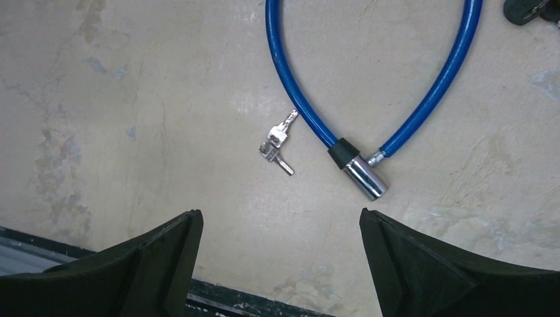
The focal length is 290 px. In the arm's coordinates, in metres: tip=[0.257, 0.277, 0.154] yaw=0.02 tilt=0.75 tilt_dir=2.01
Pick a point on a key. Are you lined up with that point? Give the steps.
Key: at (269, 151)
Going straight down, the gripper lands at: (334, 170)
Gap right in the picture: about -0.066 m
Gap up in the picture: about 0.016 m
Picture right, in the arm's axes = (cos(yaw), sin(yaw)) = (cos(0.02), sin(0.02)) = (1.000, 0.020)
Picture up, in the arm's axes = (-sin(yaw), cos(yaw)) = (-0.020, 1.000)
Move = gap right * picture right + gap up * picture up = -0.066 * (1.000, 0.020) + 0.016 * (-0.020, 1.000) = (-0.066, 0.015) m
Target = tip + move = (0.257, 0.277) + (-0.066, 0.015) = (0.191, 0.292) m
Distance to move = sqrt((-0.066)^2 + 0.015^2) = 0.068 m
Lined up (within 0.02 m)? 0.068 >= 0.02, so no
